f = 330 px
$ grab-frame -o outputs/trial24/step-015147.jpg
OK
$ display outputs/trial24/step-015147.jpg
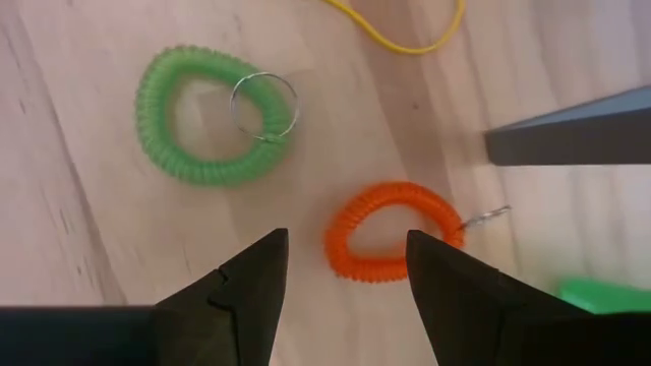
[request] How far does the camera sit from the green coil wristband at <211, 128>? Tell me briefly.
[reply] Depth: 12.4 cm.
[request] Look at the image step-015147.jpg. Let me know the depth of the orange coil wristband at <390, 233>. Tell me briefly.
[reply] Roughly 14.2 cm from the viewpoint.
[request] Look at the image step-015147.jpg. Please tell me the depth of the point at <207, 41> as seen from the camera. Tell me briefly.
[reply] Looks like 12.2 cm.
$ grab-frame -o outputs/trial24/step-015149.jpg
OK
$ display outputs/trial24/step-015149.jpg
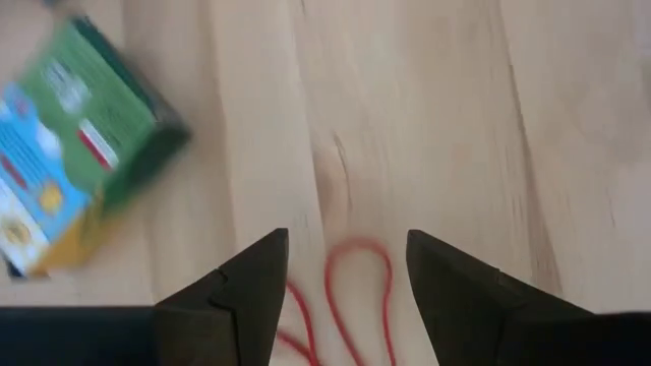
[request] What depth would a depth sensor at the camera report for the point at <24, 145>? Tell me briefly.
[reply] Around 15.3 cm.
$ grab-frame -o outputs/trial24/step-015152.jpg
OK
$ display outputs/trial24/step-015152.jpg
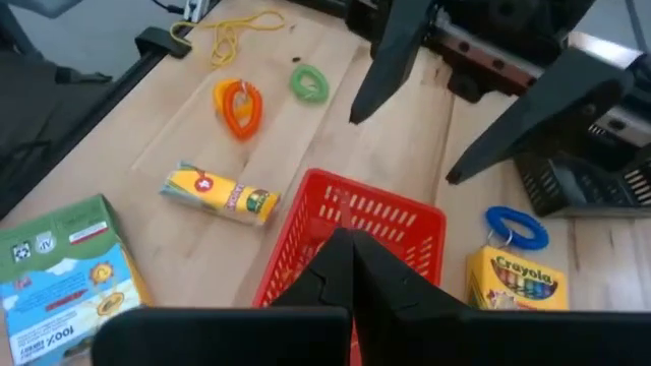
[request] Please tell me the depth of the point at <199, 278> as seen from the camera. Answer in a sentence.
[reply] Its depth is about 26.0 cm.
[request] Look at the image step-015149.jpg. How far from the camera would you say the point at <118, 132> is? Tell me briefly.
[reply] Maybe 14.3 cm.
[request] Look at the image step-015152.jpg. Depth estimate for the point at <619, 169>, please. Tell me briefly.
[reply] Around 16.5 cm.
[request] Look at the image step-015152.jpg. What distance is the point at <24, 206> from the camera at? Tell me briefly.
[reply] Somewhere near 27.0 cm.
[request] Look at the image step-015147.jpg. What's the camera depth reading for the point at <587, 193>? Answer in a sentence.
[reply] It's about 16.1 cm away.
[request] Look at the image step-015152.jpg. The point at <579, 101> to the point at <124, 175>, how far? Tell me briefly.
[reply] 32.8 cm or so.
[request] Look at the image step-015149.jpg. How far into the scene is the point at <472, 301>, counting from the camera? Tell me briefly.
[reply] Close to 6.9 cm.
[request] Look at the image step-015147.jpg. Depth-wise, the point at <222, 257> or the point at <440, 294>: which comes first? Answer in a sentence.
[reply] The nearer one is the point at <440, 294>.
